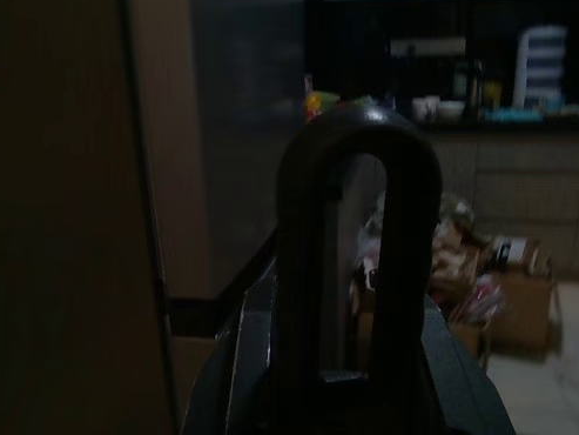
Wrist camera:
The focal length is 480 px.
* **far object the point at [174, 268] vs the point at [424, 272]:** point at [174, 268]
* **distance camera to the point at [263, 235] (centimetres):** 58.1
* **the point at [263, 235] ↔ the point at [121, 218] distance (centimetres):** 19.4
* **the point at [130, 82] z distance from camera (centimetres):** 39.1
